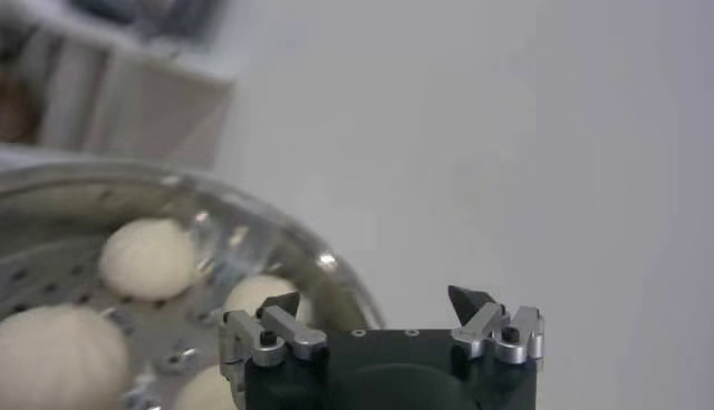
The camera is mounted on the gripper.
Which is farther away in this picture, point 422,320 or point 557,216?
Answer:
point 422,320
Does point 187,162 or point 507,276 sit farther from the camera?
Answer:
point 187,162
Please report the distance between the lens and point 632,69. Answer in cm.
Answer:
38.6 cm
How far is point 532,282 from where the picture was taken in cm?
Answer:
43.4 cm
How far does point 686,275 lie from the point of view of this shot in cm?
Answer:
34.9 cm
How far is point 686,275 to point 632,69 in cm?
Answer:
21.7 cm
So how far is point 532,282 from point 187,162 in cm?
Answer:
85.4 cm
